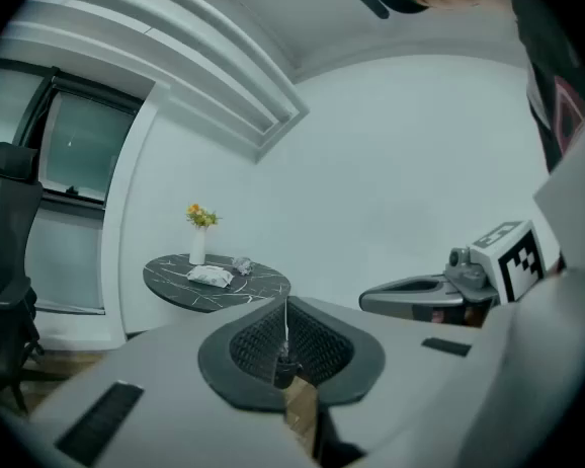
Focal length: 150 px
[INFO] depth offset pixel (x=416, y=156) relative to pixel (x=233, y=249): -0.682 m
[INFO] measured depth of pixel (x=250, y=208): 1.360 m
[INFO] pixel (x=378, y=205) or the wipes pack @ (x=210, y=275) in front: the wipes pack @ (x=210, y=275)
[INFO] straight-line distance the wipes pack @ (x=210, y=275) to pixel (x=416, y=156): 1.191 m
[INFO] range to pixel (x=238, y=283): 0.719 m
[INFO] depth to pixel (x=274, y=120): 1.283 m
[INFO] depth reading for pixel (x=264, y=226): 1.227 m
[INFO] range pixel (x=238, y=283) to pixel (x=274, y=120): 1.493 m
